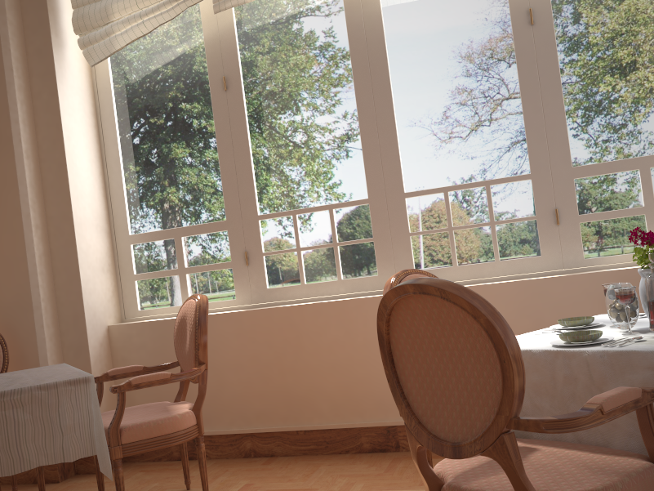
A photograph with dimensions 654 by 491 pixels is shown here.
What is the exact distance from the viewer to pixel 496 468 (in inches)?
70.7

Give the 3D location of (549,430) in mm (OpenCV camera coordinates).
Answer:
(460, 384, 1503)

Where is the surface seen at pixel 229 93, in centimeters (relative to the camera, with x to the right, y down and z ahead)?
(-55, -86, 409)

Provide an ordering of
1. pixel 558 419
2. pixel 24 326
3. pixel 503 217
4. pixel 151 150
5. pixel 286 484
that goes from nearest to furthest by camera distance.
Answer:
1. pixel 558 419
2. pixel 286 484
3. pixel 503 217
4. pixel 24 326
5. pixel 151 150

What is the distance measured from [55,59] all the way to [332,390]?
7.82 ft

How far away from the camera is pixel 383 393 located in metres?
3.70

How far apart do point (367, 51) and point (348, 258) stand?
1105 mm

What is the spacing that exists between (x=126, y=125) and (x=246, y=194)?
890mm

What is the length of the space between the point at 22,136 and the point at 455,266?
2.45 meters

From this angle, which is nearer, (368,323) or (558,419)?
(558,419)

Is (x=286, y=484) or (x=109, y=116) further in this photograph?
(x=109, y=116)

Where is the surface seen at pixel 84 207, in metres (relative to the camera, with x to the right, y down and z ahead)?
(-1.38, -0.21, 4.10)

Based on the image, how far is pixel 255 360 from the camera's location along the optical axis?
390 cm

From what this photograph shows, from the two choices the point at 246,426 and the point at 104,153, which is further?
the point at 104,153

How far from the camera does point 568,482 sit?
5.35 feet

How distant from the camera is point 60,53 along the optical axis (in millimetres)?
4086

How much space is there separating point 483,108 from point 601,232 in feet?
2.77

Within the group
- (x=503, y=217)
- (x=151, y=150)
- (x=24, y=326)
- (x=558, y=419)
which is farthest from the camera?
(x=151, y=150)

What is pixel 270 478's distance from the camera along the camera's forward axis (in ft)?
11.4

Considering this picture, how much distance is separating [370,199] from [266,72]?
0.93 metres

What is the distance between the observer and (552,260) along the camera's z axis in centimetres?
360

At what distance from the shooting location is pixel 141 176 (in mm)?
4272

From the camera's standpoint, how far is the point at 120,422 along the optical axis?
294 cm
